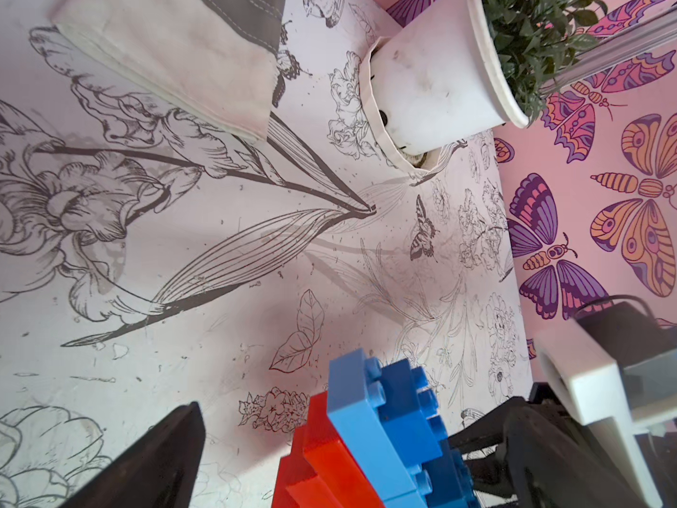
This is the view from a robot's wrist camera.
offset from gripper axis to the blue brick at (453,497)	0.051 m right / 0.101 m down
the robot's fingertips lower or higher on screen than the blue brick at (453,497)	higher
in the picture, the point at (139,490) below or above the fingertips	below
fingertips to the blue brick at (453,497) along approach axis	0.033 m
